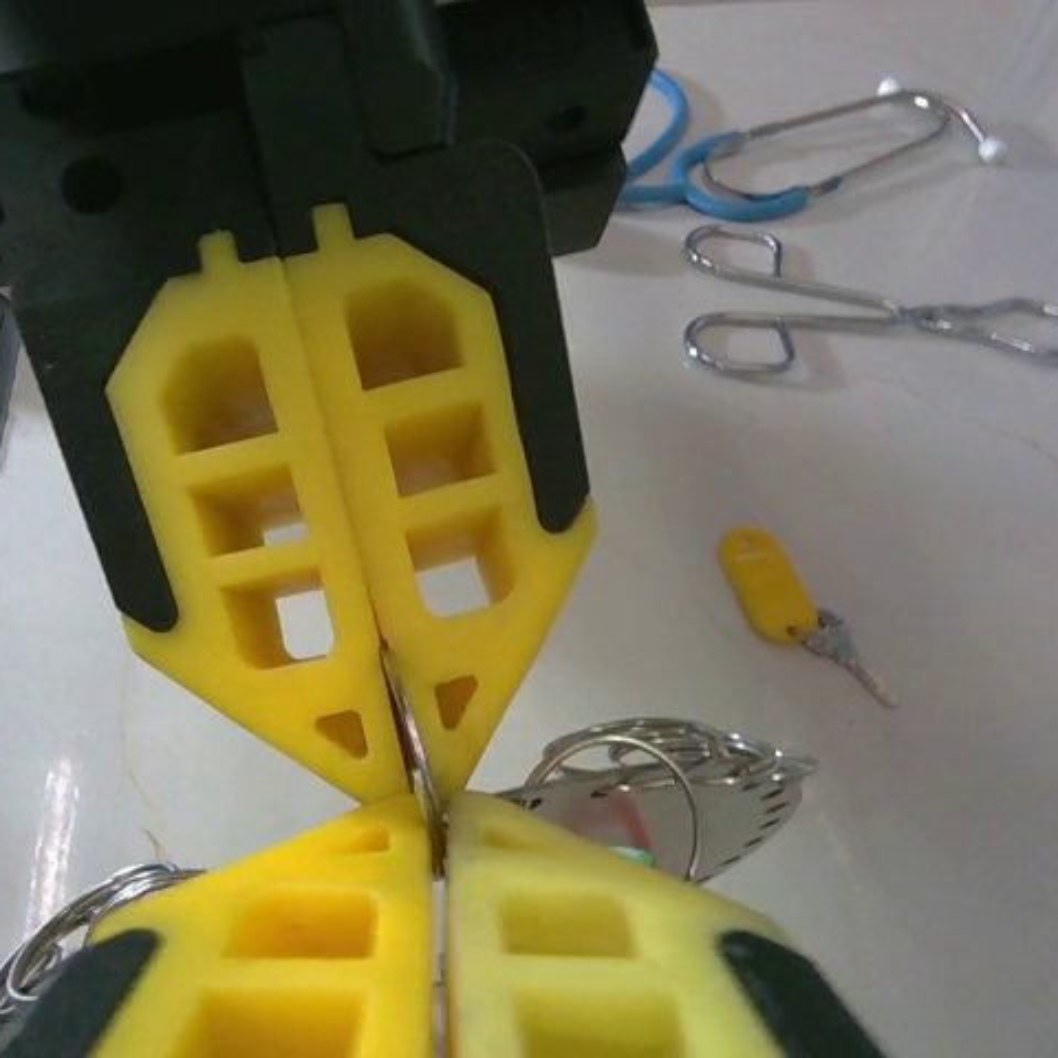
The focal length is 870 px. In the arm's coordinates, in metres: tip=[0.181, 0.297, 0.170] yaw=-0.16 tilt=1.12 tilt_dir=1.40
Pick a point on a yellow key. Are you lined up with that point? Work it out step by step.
Yellow key: pixel (776, 605)
Going straight down, the gripper lands at: (420, 1035)
Offset right in the picture ≈ 0.117 m
Offset up in the picture ≈ 0.126 m
Picture right, in the arm's axes = (cos(yaw), sin(yaw)) = (cos(-0.16), sin(-0.16)) = (0.987, -0.159)
Picture up, in the arm's axes = (-sin(yaw), cos(yaw)) = (0.159, 0.987)
Move = offset right * picture right + offset up * picture up = 0.117 * (0.987, -0.159) + 0.126 * (0.159, 0.987) = (0.136, 0.106) m
New position = tip + move = (0.181, 0.297) + (0.136, 0.106) = (0.317, 0.403) m
Distance to move = sqrt(0.136^2 + 0.106^2) = 0.172 m
Lined up (within 0.02 m)? 0.172 >= 0.02, so no
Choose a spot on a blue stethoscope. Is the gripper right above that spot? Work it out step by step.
Blue stethoscope: pixel (763, 208)
Going straight down, the gripper lands at: (420, 1035)
Offset right in the picture ≈ 0.165 m
Offset up in the picture ≈ 0.355 m
Picture right, in the arm's axes = (cos(yaw), sin(yaw)) = (cos(-0.16), sin(-0.16)) = (0.987, -0.159)
Picture up, in the arm's axes = (-sin(yaw), cos(yaw)) = (0.159, 0.987)
Move = offset right * picture right + offset up * picture up = 0.165 * (0.987, -0.159) + 0.355 * (0.159, 0.987) = (0.219, 0.324) m
New position = tip + move = (0.181, 0.297) + (0.219, 0.324) = (0.400, 0.621) m
Distance to move = sqrt(0.219^2 + 0.324^2) = 0.391 m
Lined up (within 0.02 m)? 0.391 >= 0.02, so no
